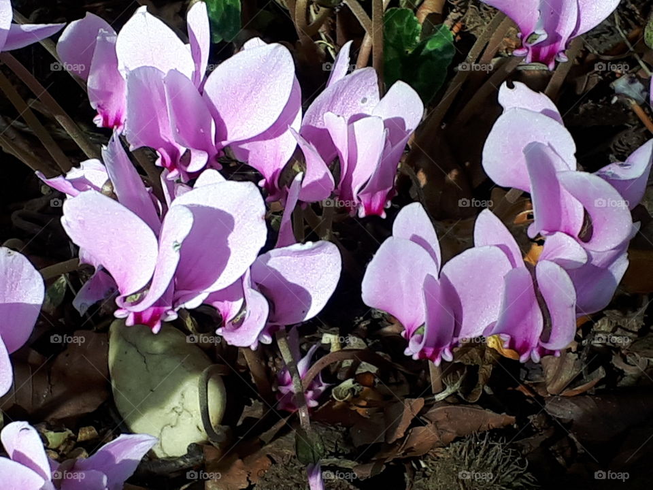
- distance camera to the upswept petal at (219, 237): 0.173 meters
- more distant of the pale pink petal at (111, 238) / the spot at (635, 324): the spot at (635, 324)
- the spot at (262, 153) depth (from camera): 0.195 meters
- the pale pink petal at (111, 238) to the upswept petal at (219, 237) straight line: 0.016 meters
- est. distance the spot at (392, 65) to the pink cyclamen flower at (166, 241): 0.098 meters
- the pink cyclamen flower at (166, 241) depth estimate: 0.169 meters
